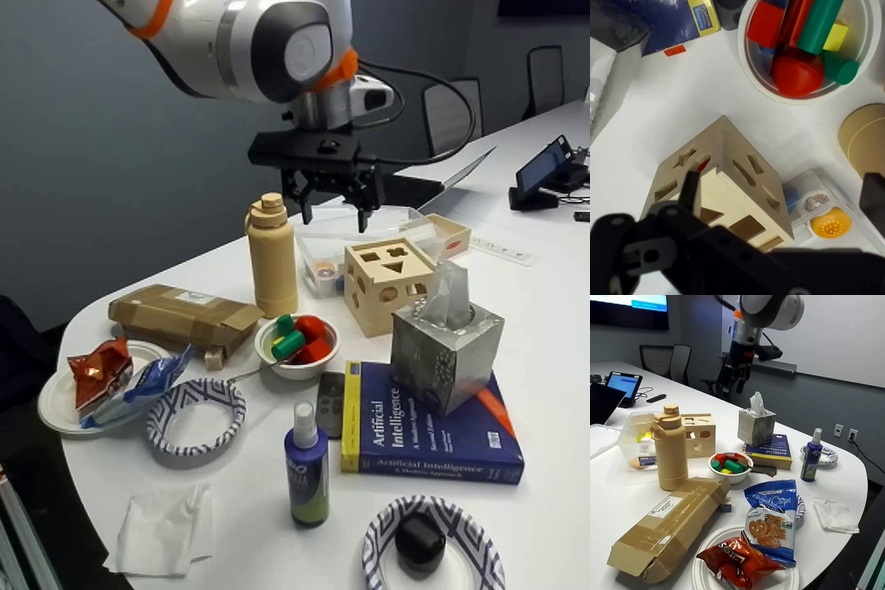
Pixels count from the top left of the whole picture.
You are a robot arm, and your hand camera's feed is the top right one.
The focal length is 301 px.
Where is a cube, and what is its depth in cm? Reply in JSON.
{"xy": [726, 193], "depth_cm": 35.0}
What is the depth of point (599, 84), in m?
0.239
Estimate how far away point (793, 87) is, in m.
0.350
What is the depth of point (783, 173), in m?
0.499
